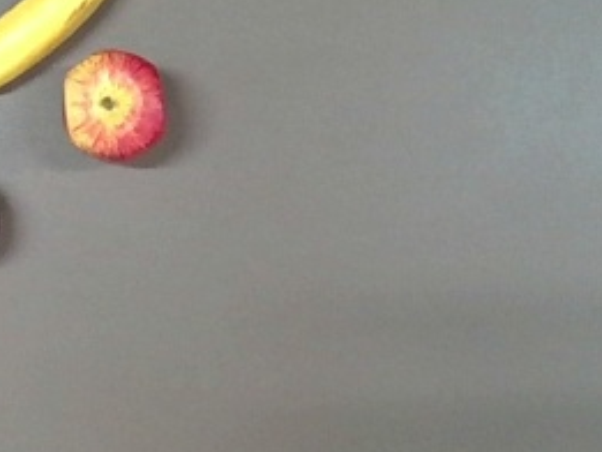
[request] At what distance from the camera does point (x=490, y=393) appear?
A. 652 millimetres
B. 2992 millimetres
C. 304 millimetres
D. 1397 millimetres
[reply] A
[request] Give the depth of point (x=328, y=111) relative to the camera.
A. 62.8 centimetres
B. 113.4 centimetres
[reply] A
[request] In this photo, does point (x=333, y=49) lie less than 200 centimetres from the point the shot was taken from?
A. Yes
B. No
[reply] A
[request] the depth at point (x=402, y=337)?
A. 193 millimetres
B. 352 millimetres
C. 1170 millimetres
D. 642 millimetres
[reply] D
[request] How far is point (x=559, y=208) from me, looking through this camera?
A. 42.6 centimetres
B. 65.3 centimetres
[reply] B
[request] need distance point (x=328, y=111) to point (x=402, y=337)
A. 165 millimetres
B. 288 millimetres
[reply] A
